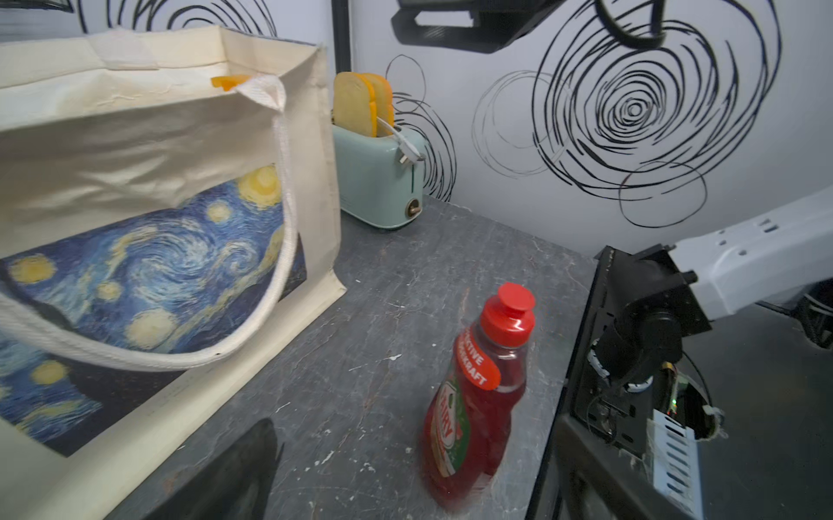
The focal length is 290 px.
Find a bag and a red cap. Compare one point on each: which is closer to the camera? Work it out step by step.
Bag: at (169, 188), depth ≈ 21.2 cm
Red cap: at (507, 318), depth ≈ 16.5 cm
Depths: 16.5 < 21.2
Closer: red cap
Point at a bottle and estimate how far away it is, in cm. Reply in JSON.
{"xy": [467, 427], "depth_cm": 19.7}
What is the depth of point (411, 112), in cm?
73.1
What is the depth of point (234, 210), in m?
0.27
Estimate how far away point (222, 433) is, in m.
0.29
